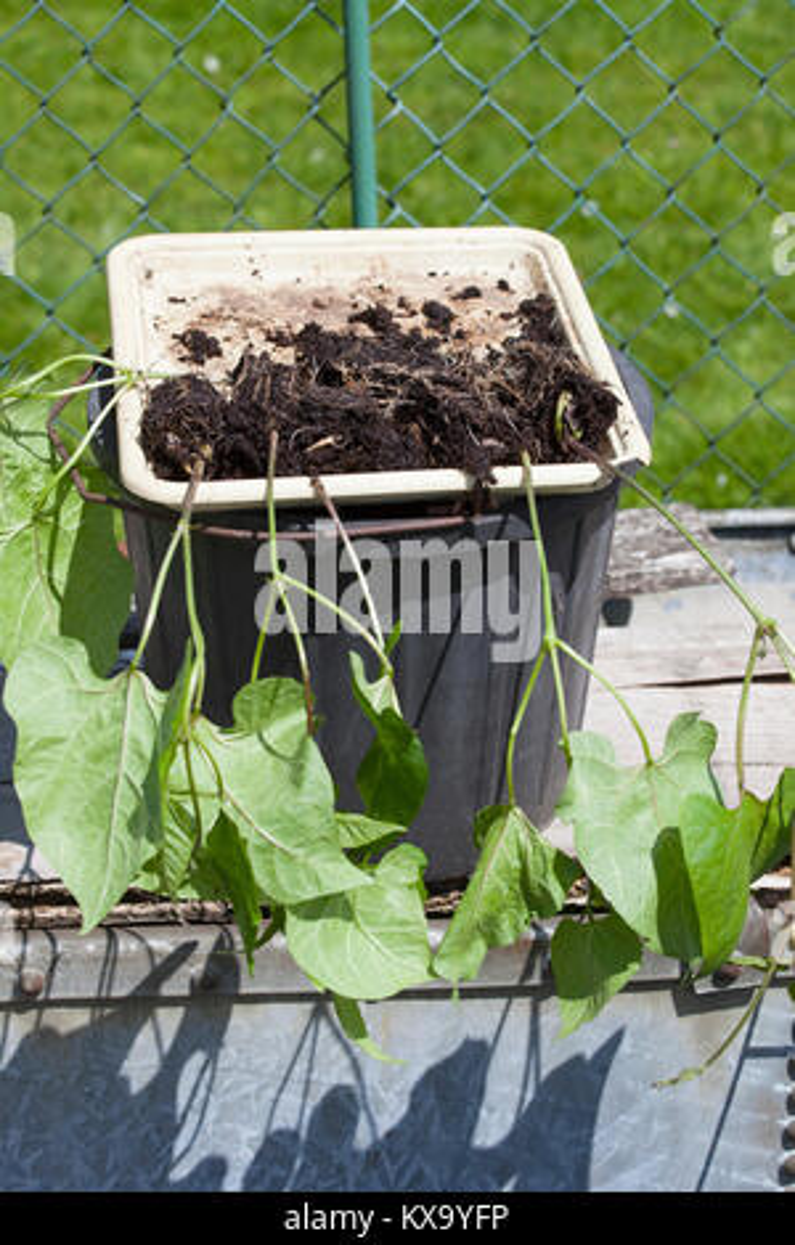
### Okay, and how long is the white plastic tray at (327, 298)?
0.28 m

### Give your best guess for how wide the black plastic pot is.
0.29 m

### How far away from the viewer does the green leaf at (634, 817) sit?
1.18 m

